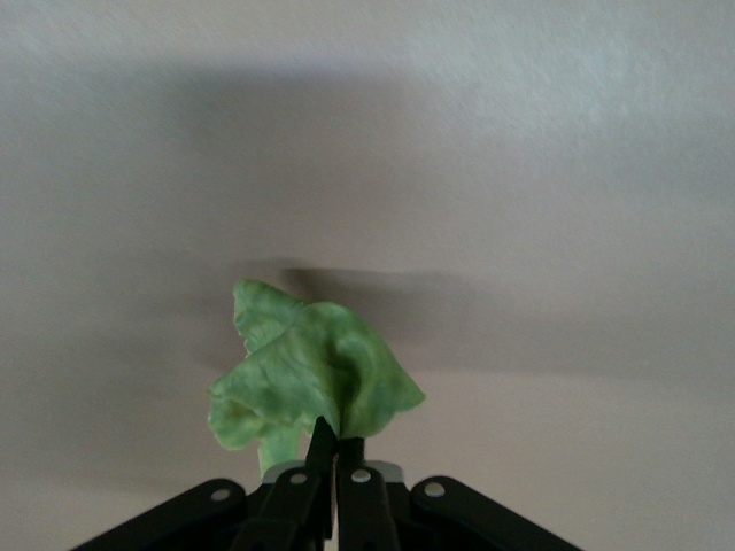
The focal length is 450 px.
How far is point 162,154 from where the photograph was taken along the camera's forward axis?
19.7 cm

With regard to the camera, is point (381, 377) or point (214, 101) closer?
point (381, 377)

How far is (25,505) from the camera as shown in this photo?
0.932 feet

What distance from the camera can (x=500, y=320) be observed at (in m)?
0.22

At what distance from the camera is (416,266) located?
8.31 inches

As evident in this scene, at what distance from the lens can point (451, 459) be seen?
0.832 ft

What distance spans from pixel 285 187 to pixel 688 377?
0.734ft

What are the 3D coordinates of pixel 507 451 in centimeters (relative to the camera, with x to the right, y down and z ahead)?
(7.7, 9.9, 25.0)

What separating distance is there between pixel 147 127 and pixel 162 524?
0.531 feet

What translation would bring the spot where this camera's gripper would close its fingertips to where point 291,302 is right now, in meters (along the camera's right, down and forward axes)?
(-0.021, -0.050, 0.017)

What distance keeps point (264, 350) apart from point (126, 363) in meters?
0.12

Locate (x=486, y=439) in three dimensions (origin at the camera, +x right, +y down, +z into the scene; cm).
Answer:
(6.5, 9.0, 24.7)

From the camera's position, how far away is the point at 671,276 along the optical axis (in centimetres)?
20.7

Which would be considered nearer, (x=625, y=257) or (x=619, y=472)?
(x=625, y=257)

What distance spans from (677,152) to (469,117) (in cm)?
9.0

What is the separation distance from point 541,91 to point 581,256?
76 millimetres

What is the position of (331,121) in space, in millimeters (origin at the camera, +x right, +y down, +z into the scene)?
(-17, -66, 188)

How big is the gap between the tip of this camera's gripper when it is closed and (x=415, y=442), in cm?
9.9

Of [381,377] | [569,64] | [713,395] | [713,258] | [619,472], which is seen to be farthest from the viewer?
[619,472]

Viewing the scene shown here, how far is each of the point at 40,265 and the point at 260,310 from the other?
126 mm

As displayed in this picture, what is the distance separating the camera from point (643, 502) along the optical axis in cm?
25.9

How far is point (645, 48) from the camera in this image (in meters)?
0.17

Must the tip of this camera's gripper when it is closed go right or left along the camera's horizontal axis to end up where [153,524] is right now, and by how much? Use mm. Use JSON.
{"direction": "left", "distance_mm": 37}

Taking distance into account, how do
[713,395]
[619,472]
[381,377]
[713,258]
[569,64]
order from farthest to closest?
[619,472]
[713,395]
[713,258]
[569,64]
[381,377]

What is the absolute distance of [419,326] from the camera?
0.22 metres

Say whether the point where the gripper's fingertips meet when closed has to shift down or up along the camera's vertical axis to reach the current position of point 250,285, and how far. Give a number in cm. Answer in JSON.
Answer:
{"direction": "up", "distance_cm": 5.6}

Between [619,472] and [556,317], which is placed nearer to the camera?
[556,317]
